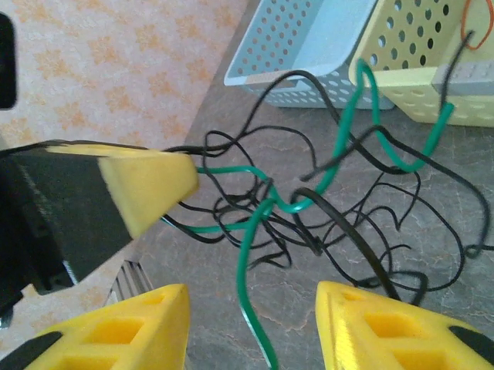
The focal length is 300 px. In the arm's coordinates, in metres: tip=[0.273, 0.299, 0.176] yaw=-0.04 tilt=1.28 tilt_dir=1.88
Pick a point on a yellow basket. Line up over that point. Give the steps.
Yellow basket: pixel (411, 38)
Spot straight below the gripper: (455, 352)
Error right in the picture ≈ 0.067 m (measured in the arm's xy plane; from this camera angle, the point appears left of the landing spot)
Error up in the picture ≈ 0.198 m
Picture right, in the arm's axes = (cos(yaw), sin(yaw)) = (cos(-0.04), sin(-0.04)) = (0.999, -0.040)
Picture up, in the arm's axes = (-sin(yaw), cos(yaw)) = (0.040, 0.999)
Move = error right * picture right + error up * picture up = 0.067 * (0.999, -0.040) + 0.198 * (0.040, 0.999) = (0.075, 0.195) m
New position = tip + move = (0.273, 0.299) + (0.075, 0.195) = (0.348, 0.494) m
Length of the move = sqrt(0.075^2 + 0.195^2) = 0.209 m
Lined up to begin with (within 0.02 m)? 0.209 >= 0.02, so no
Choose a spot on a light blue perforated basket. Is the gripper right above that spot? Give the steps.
Light blue perforated basket: pixel (309, 35)
Spot straight below the gripper: (455, 352)
Error right in the picture ≈ -0.028 m
Error up in the picture ≈ 0.393 m
Picture right, in the arm's axes = (cos(yaw), sin(yaw)) = (cos(-0.04), sin(-0.04)) = (0.999, -0.040)
Picture up, in the arm's axes = (-sin(yaw), cos(yaw)) = (0.040, 0.999)
Move = error right * picture right + error up * picture up = -0.028 * (0.999, -0.040) + 0.393 * (0.040, 0.999) = (-0.012, 0.394) m
New position = tip + move = (0.273, 0.299) + (-0.012, 0.394) = (0.261, 0.693) m
Length of the move = sqrt((-0.012)^2 + 0.394^2) = 0.394 m
Lined up (within 0.02 m)? 0.394 >= 0.02, so no
